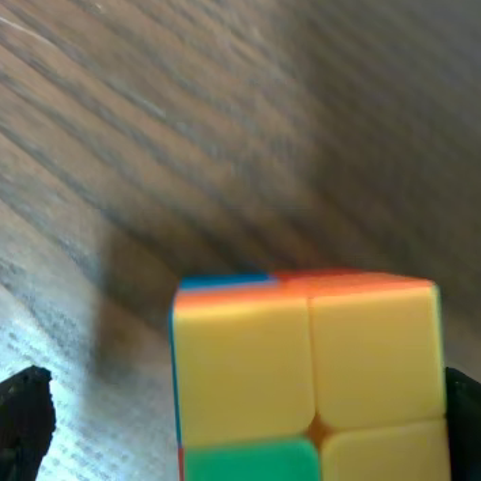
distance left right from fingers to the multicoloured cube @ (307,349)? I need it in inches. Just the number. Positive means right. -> +0.5
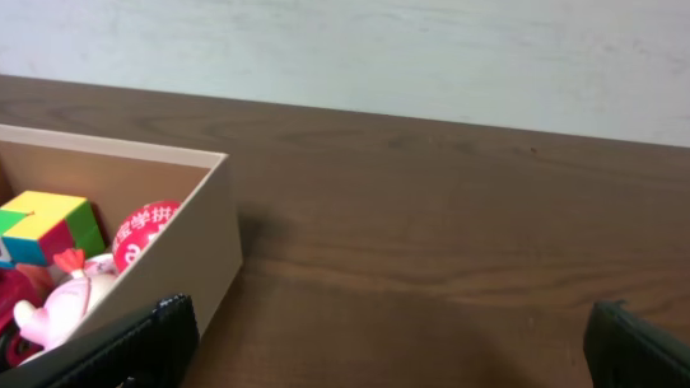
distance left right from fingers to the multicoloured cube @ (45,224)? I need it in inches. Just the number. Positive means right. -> -9.3
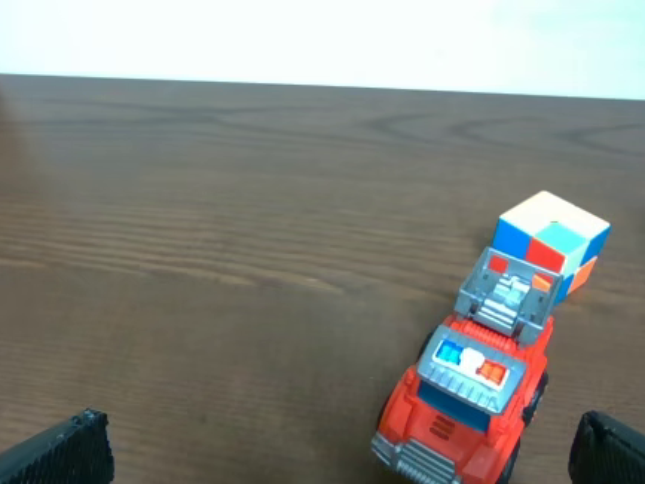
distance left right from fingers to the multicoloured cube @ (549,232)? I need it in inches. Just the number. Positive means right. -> +5.2
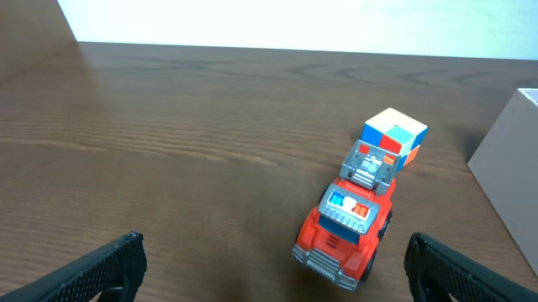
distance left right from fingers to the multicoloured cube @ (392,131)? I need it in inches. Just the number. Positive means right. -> +5.2
